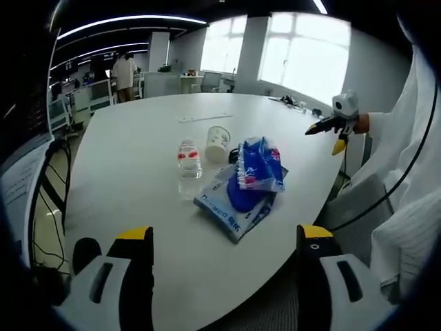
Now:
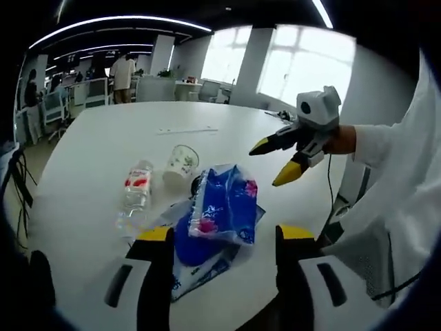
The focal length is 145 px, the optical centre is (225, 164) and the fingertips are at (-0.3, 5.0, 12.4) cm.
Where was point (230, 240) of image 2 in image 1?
[269, 188]
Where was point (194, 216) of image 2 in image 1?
[240, 174]
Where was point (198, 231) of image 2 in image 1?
[246, 184]
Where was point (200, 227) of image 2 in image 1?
[247, 182]
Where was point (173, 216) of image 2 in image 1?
[223, 177]
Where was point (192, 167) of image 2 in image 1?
[227, 142]
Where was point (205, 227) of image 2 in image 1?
[250, 181]
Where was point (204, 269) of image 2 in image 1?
[254, 214]
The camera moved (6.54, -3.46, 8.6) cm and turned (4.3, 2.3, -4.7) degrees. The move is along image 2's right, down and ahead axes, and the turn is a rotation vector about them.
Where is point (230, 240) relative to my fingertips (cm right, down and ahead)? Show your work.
Same point in image 1: (269, 188)
Lens distortion: too large to triangulate
Estimated depth ≈ 18.2 cm
Right of the camera ≈ 0.8 cm
Down from the camera ≈ 10.5 cm
From the fingertips = (right, down, depth) - fingertips = (0.8, 10.5, 18.2) - (-0.3, 5.0, 12.4) = (1.1, 5.5, 5.8) cm
Between the fingers? no
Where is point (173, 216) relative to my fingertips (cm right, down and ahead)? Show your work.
Same point in image 1: (223, 177)
Lens distortion: too large to triangulate
Estimated depth ≈ 21.0 cm
Right of the camera ≈ -8.2 cm
Down from the camera ≈ 8.4 cm
From the fingertips = (right, down, depth) - fingertips = (-8.2, 8.4, 21.0) - (-0.3, 5.0, 12.4) = (-7.9, 3.4, 8.6) cm
Between the fingers? no
